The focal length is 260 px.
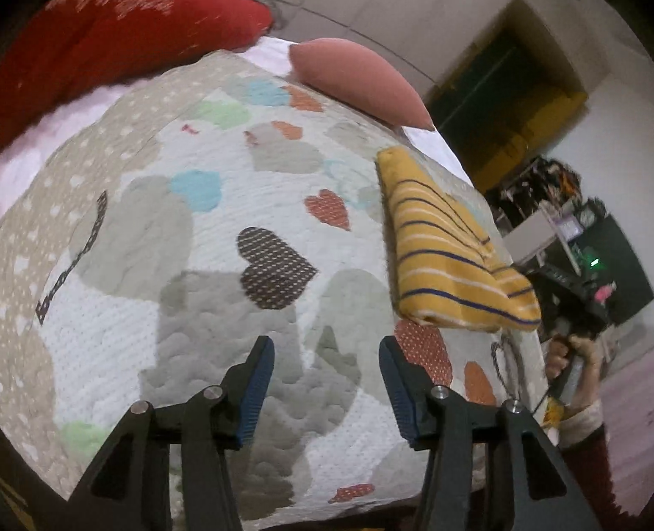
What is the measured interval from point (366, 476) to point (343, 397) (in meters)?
0.072

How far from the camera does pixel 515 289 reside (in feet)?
0.883

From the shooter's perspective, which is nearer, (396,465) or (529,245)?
(396,465)

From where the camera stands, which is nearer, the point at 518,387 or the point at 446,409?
the point at 446,409

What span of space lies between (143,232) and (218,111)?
23.4cm

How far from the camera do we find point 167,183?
0.197 metres

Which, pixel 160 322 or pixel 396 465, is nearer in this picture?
pixel 160 322

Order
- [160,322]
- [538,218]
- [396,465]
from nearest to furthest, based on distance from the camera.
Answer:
[160,322]
[396,465]
[538,218]

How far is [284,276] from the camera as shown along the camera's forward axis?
20.8cm

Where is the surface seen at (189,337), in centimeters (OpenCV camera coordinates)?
(-8.6, 4.5, 14.2)

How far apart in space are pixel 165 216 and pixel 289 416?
17.8cm

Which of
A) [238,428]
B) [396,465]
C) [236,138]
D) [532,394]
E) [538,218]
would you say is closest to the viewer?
[238,428]

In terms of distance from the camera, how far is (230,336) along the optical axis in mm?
158

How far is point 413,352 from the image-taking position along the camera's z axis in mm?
228

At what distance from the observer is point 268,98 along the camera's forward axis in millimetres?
380

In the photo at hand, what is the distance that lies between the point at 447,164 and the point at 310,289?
784 millimetres

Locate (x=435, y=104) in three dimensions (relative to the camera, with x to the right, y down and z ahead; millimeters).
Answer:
(1250, -1886, 2403)

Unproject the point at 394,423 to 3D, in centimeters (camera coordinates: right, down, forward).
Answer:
(5.6, 12.9, 17.9)

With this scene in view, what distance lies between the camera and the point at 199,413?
0.061 meters

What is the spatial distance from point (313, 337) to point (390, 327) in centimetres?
8.3

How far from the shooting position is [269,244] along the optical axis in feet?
0.720

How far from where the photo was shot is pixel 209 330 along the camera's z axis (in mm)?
152

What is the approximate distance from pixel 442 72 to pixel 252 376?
8.049ft
